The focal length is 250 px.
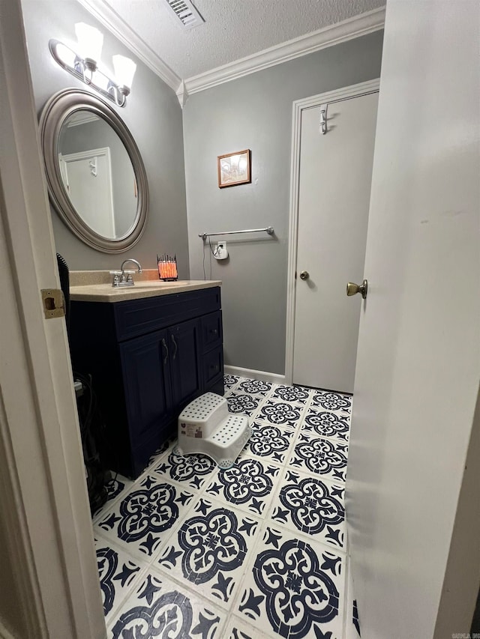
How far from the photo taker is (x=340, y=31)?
58.1 inches

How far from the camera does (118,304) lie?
1007 mm

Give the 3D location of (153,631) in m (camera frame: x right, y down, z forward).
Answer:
(-0.23, 0.84, 0.66)

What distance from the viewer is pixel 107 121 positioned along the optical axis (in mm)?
1441

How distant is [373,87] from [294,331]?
1589 mm

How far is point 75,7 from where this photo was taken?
123 centimetres

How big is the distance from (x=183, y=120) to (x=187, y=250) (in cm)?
100

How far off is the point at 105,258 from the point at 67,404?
4.09 ft

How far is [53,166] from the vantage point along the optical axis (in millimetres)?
1197

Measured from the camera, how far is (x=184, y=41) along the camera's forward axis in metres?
1.52

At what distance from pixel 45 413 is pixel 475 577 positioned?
62 cm

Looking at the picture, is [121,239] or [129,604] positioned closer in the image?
[129,604]

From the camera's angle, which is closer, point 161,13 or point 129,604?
point 129,604

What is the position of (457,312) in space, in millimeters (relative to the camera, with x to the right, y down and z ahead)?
(221, -8, 252)

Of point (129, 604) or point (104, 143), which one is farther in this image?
point (104, 143)

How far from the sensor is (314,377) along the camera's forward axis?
1.94 meters

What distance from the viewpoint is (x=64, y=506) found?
50 centimetres

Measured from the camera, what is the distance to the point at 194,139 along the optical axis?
196 centimetres

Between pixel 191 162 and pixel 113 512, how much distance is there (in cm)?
230

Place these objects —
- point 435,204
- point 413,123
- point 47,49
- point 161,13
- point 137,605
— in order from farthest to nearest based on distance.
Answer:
point 161,13 > point 47,49 > point 137,605 > point 413,123 > point 435,204

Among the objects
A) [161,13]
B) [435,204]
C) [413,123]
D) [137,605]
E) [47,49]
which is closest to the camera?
[435,204]

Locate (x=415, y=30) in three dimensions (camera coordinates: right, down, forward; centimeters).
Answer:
(29, -47, 41)

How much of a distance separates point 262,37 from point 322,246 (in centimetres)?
133
